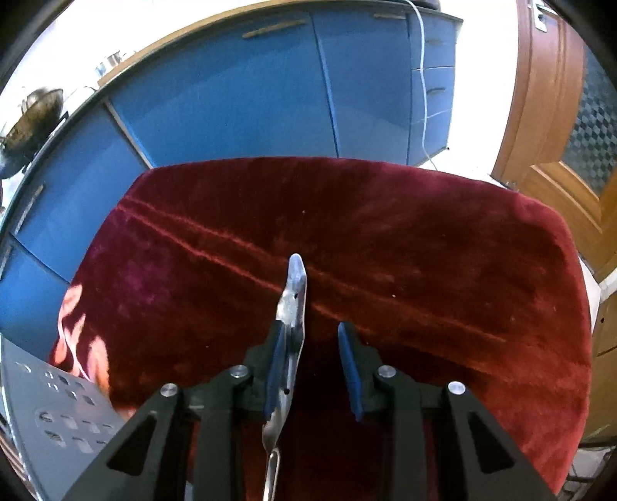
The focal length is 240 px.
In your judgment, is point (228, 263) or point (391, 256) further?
point (228, 263)

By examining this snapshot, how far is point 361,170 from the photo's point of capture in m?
0.181

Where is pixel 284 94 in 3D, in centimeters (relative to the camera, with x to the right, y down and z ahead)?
(-5.8, -40.1, 44.0)

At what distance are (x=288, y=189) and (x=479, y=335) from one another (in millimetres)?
172

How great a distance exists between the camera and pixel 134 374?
0.130m

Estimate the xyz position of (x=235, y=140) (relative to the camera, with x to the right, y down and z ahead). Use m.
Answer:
(-0.167, -0.287, 0.461)

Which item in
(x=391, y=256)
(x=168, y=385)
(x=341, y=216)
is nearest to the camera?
(x=168, y=385)

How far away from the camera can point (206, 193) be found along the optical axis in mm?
212

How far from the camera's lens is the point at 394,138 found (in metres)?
0.761

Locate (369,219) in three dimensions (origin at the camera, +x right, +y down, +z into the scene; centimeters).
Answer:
(4.1, -3.3, 15.4)

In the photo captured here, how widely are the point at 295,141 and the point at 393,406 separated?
62.2 centimetres

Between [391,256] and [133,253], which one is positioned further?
[133,253]

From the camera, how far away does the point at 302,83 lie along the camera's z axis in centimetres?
44.0

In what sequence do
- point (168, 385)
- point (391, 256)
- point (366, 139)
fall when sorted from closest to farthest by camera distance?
point (168, 385)
point (391, 256)
point (366, 139)

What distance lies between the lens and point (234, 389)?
0.070m

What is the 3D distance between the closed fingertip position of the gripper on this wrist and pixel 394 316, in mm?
47

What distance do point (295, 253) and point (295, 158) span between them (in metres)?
0.110

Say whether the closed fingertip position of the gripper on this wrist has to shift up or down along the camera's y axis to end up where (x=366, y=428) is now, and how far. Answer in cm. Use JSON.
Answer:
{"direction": "down", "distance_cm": 4.2}

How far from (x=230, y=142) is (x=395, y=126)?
0.607 metres

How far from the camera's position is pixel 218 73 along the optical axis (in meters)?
0.325

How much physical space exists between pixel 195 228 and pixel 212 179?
0.225 feet

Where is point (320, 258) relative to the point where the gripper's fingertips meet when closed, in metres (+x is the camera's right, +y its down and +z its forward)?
(0.006, -0.042, 0.018)

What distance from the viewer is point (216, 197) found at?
20.5cm

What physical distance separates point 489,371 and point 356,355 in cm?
7.9

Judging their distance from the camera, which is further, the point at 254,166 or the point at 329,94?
the point at 329,94

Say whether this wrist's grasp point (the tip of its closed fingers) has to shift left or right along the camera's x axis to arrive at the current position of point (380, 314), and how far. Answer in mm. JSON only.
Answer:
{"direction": "right", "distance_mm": 37}

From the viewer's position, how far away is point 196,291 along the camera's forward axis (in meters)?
0.156
